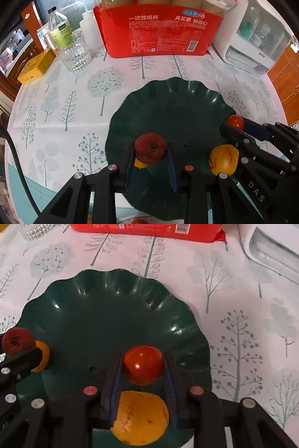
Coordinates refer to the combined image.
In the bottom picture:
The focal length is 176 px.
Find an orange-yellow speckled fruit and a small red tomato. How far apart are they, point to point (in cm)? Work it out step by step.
Orange-yellow speckled fruit: pixel (140, 419), depth ≈ 11.7 cm
Small red tomato: pixel (143, 365), depth ≈ 10.3 cm
Offset in the image plane ≈ 5.1 cm
Depth offset = 11.7 − 10.3 = 1.4 cm
Total distance = √(offset in the image plane² + depth offset²) = √(5.1² + 1.4²) = 5.3 cm
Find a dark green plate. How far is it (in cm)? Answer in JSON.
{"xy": [90, 300], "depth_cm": 21.5}
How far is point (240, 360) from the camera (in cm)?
18.9
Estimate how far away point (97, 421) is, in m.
0.062
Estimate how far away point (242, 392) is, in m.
0.170
